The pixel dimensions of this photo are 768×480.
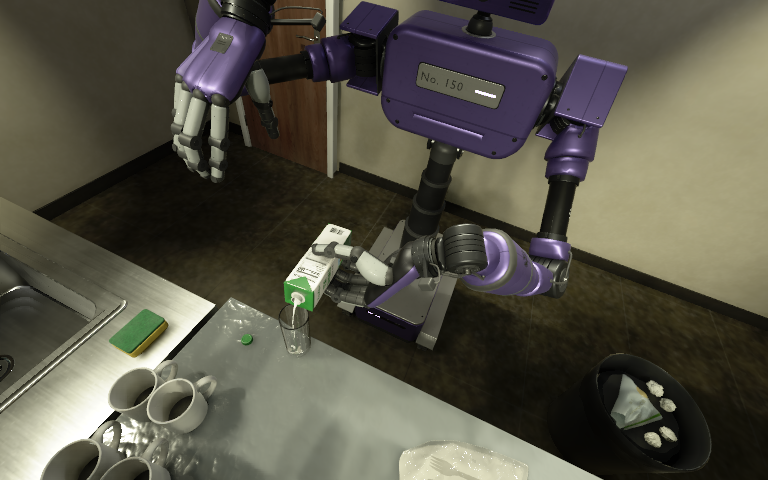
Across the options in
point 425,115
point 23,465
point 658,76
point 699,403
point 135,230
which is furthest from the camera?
point 135,230

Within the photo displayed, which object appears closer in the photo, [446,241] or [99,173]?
[446,241]

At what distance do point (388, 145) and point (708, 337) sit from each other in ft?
8.22

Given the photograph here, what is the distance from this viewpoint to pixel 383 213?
246.5 cm

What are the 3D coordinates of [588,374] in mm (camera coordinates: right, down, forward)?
(875, 575, 1345)

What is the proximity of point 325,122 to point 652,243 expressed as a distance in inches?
94.80

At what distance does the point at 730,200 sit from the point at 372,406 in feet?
7.51

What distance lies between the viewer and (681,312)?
2161 mm

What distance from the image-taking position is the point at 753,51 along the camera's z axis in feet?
4.46

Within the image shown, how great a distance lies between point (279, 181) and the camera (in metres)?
2.57

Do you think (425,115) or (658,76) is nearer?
(425,115)

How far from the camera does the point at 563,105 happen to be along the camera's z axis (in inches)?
33.86

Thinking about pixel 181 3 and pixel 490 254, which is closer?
pixel 490 254

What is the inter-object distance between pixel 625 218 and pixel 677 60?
0.92 metres

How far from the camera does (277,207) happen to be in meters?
2.36

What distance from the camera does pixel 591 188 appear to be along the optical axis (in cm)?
200.4

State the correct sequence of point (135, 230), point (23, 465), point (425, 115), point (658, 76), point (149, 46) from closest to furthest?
1. point (23, 465)
2. point (425, 115)
3. point (658, 76)
4. point (135, 230)
5. point (149, 46)

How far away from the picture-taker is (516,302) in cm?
204.6

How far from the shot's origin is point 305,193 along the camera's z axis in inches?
98.81

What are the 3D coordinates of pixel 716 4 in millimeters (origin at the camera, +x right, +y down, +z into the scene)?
(1394, -987, 1317)

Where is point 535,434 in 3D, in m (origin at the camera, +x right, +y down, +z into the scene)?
(0.737, 0.946, 1.529)

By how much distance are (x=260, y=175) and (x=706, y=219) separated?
304.3 cm

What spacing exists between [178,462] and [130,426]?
13.0 centimetres
